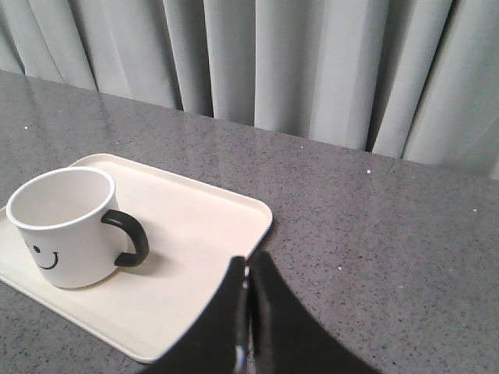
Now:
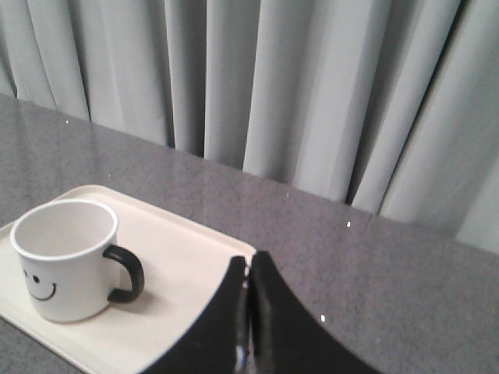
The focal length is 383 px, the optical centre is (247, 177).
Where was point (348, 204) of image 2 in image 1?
[368, 151]
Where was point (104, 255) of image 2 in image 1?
[103, 221]
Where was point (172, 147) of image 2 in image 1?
[180, 110]
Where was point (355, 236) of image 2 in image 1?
[375, 183]
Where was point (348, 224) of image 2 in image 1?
[368, 171]
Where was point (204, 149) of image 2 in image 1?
[213, 109]
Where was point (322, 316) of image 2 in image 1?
[339, 267]
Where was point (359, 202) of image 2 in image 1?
[380, 148]
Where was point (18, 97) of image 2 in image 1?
[26, 74]
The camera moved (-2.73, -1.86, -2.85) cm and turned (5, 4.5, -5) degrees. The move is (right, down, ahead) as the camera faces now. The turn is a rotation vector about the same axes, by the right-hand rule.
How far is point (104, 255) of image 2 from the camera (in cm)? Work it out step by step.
Match in image 1: (103, 221)
Lens distortion: small
With the camera's turn undone = (103, 221) rotated by (-5, -4.5, 5) degrees = (60, 243)
Disparity in x = 60 - 104 = -44 px
Pixels from centre = 60 - 247 = -187 px
Depth = (focal length × move right - pixels from centre × move ahead) / disparity = (383 × (-2.73) - (-187) × (-2.85)) / (-44) = (-1045.59 - 532.95) / (-44) = -1578.54 / (-44) = 35.9 cm
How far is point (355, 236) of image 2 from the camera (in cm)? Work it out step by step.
Match in image 1: (375, 183)
Lens distortion: small
With the camera's turn undone = (375, 183) rotated by (-5, -4.5, 5) degrees = (341, 226)
Disparity in x = 341 - 355 = -14 px
Pixels from centre = 341 - 247 = 94 px
Depth = (focal length × move right - pixels from centre × move ahead) / disparity = (383 × (-2.73) - 94 × (-2.85)) / (-14) = (-1045.59 - (-267.9)) / (-14) = -777.69 / (-14) = 55.5 cm
